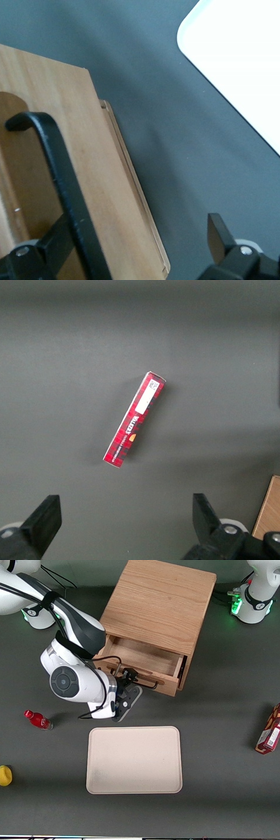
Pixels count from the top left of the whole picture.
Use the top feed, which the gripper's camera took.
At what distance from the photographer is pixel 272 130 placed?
309 millimetres

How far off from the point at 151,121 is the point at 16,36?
0.407m

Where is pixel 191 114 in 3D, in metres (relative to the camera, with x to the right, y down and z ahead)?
(0.086, -0.043, 0.371)

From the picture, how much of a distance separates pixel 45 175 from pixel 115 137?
0.250 m

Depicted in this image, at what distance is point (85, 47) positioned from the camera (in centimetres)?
45.9

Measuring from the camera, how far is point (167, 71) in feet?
1.252

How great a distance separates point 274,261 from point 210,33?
1.071 feet

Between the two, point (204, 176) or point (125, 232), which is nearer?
point (125, 232)

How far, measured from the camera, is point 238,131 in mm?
337

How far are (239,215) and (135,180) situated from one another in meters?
0.191

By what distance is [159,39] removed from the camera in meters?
0.381

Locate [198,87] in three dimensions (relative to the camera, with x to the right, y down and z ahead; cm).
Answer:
(9.5, -8.6, 36.0)

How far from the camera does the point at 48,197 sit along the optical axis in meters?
0.165

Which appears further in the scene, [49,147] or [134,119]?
[134,119]

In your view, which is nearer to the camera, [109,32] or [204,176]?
[204,176]

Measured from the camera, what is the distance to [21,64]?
0.200m

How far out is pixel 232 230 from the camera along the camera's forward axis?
14.13 inches
